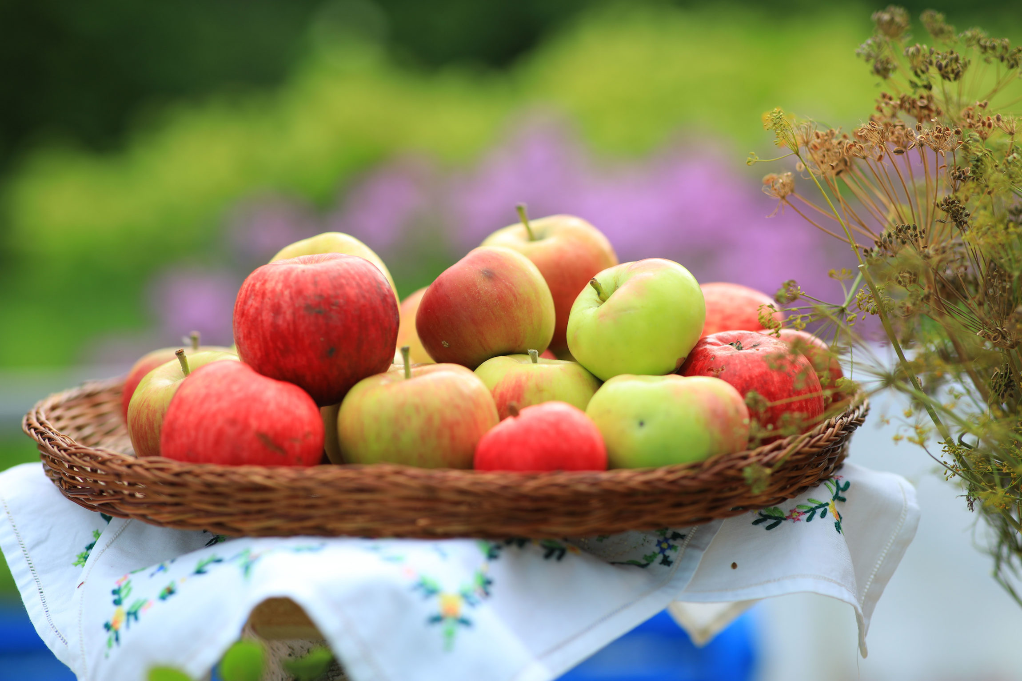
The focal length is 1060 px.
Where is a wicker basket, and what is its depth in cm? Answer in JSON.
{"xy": [403, 489], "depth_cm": 42.5}
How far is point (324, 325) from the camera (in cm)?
49.0
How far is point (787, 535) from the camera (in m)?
0.48
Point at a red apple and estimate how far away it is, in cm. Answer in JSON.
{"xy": [316, 323], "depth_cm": 49.0}
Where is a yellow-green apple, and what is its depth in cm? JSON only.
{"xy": [668, 419], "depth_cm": 45.8}
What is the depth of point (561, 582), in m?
0.44
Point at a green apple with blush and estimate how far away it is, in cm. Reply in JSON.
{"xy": [416, 418], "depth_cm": 46.3}
